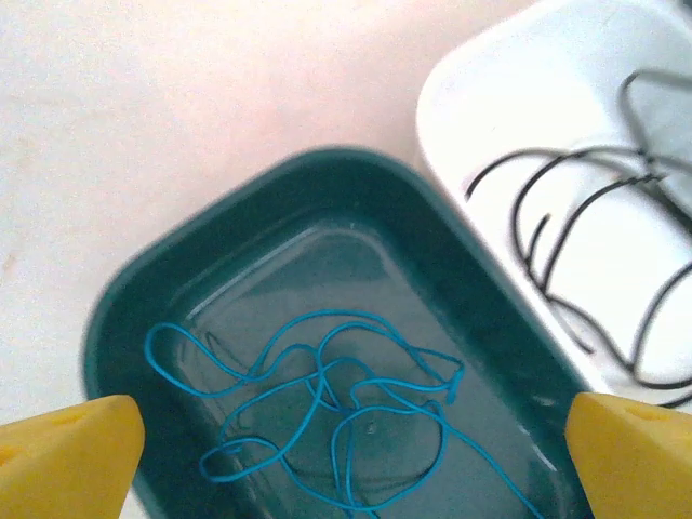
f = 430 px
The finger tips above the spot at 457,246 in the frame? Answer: no
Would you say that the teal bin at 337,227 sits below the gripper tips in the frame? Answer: no
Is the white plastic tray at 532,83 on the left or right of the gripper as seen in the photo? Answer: right
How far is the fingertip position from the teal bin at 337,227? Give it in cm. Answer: 15.5 centimeters
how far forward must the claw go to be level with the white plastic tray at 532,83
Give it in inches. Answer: 8.4 inches
